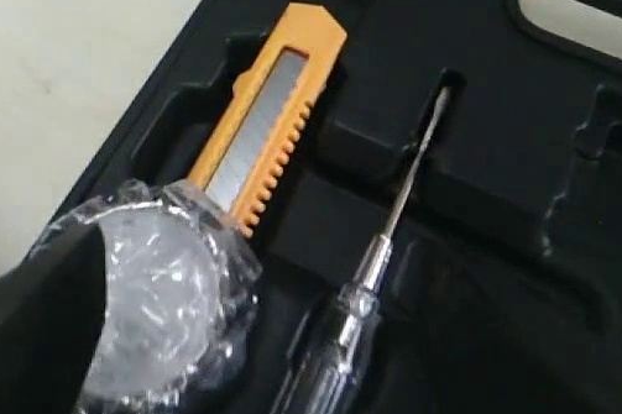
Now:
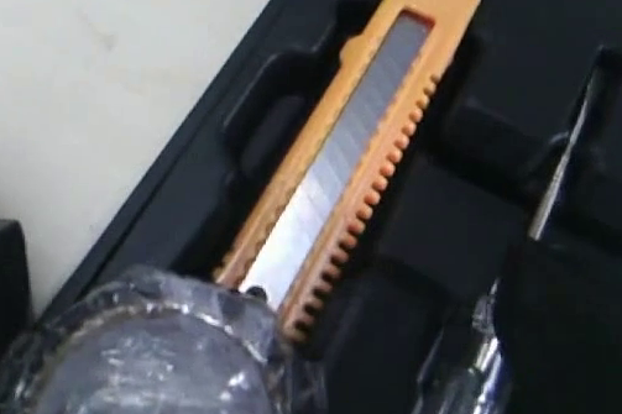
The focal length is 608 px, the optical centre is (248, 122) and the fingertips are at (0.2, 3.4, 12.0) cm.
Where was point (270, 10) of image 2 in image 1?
[172, 53]
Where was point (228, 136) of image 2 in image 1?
[136, 165]
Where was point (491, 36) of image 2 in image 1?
[355, 66]
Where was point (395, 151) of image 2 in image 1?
[276, 167]
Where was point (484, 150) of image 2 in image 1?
[352, 161]
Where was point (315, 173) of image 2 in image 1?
[209, 189]
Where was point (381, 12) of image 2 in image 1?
[266, 50]
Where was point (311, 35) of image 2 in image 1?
[206, 72]
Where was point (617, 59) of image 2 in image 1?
[462, 78]
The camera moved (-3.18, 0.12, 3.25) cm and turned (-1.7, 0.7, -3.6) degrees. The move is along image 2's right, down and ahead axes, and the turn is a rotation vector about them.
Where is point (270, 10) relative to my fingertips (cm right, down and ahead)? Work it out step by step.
In image 1: (172, 53)
Lens distortion: small
Corrected for the turn = (172, 53) rotated by (1.7, -0.7, 3.6) degrees = (169, 30)
Disparity in x = 169 - 270 = -101 px
Pixels from centre = 169 - 248 = -79 px
Depth = (focal length × move right - pixels from centre × move ahead) / disparity = (608 × (-3.18) - (-79) × 3.25) / (-101) = (-1933.44 - (-256.75)) / (-101) = -1676.69 / (-101) = 16.6 cm
Right of the camera = (x - centre x) × depth / focal length = (270 - 248) × 16.6 / 608 = 0.6 cm
Down from the camera = (y - centre y) × depth / focal length = (10 - 122) × 16.6 / 608 = -3.1 cm
From the fingertips = (right, down, depth) - fingertips = (0.6, -3.1, 16.6) - (0.2, 3.4, 12.0) = (0.4, -6.5, 4.6) cm
Between the fingers? no
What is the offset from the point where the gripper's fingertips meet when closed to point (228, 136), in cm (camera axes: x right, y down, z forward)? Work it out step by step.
In image 1: (136, 165)
Lens distortion: small
Corrected for the turn = (136, 165) rotated by (1.7, -0.7, 3.6) degrees = (127, 140)
Disparity in x = 127 - 228 = -101 px
Pixels from centre = 127 - 248 = -121 px
Depth = (focal length × move right - pixels from centre × move ahead) / disparity = (608 × (-3.18) - (-121) × 3.25) / (-101) = (-1933.44 - (-393.25)) / (-101) = -1540.19 / (-101) = 15.2 cm
Right of the camera = (x - centre x) × depth / focal length = (228 - 248) × 15.2 / 608 = -0.5 cm
Down from the camera = (y - centre y) × depth / focal length = (136 - 122) × 15.2 / 608 = 0.3 cm
From the fingertips = (right, down, depth) - fingertips = (-0.5, 0.3, 15.2) - (0.2, 3.4, 12.0) = (-0.7, -3.1, 3.2) cm
Between the fingers? no
